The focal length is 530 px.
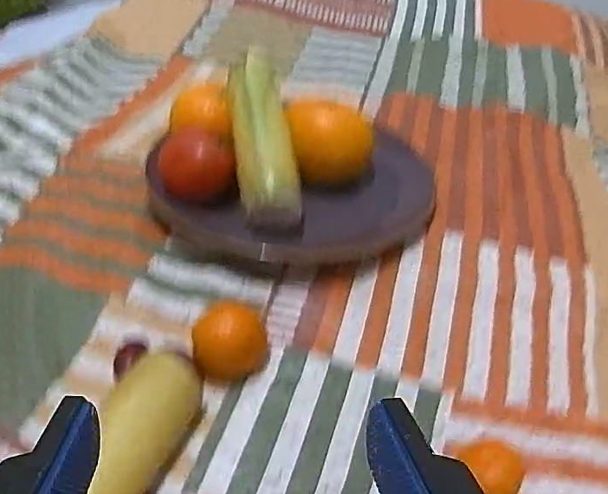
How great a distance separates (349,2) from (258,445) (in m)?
0.52

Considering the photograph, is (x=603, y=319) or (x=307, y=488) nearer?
(x=307, y=488)

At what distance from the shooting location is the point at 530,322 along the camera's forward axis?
0.28 m

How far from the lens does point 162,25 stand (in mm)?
528

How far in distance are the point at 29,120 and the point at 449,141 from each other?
340 mm

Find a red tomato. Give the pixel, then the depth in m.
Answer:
[196,163], 0.294 m

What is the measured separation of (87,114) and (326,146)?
226 millimetres

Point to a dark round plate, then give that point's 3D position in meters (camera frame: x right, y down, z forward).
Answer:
(383, 212), at (0.049, -0.021, 0.328)

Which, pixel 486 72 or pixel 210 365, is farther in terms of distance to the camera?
pixel 486 72

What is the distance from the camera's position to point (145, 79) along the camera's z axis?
47.0 cm

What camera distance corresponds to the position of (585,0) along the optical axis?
114.2cm

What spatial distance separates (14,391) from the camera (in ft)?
0.75

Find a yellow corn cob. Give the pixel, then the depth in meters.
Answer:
[137,449], 0.186 meters

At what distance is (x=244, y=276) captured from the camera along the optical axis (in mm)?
294

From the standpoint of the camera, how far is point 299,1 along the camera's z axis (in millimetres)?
571

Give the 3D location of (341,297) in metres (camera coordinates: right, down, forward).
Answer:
(0.020, 0.027, 0.286)

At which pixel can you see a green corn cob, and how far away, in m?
[263,142], 0.291 m

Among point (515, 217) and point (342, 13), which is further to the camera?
point (342, 13)

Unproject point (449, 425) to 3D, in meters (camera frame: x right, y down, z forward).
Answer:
(0.071, 0.083, 0.238)

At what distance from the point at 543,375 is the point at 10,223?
0.34 m

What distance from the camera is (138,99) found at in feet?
1.45
